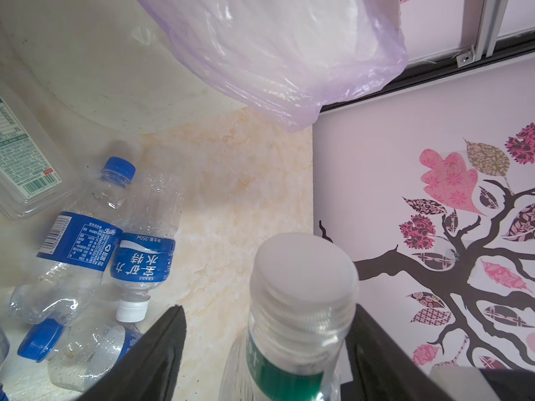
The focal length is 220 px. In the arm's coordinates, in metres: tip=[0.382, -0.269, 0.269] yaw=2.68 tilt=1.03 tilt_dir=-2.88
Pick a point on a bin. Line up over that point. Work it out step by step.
Bin: at (94, 69)
Going straight down, the gripper lands at: (97, 268)
Error right in the picture ≈ -0.034 m
Error up in the picture ≈ 0.149 m
Picture right, in the arm's axes = (cos(yaw), sin(yaw)) = (cos(2.68), sin(2.68)) = (-0.895, 0.445)
Picture up, in the arm's axes = (-sin(yaw), cos(yaw)) = (-0.445, -0.895)
Move = error right × picture right + error up × picture up = -0.034 × (-0.895, 0.445) + 0.149 × (-0.445, -0.895) = (-0.036, -0.148) m
Target = tip + move = (0.382, -0.269) + (-0.036, -0.148) = (0.346, -0.417) m
Length of the move = √((-0.036)² + (-0.148)²) = 0.152 m
Lined up to begin with (within 0.02 m)? 0.152 ≥ 0.02, so no
